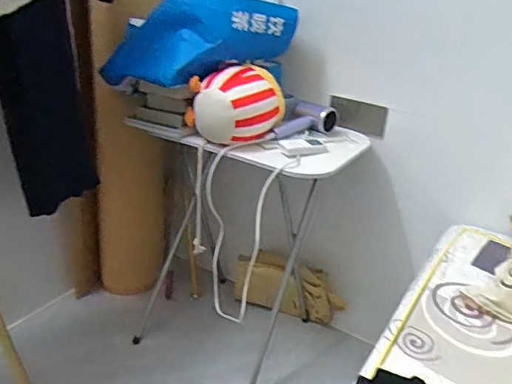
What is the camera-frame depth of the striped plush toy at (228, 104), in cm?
129.9
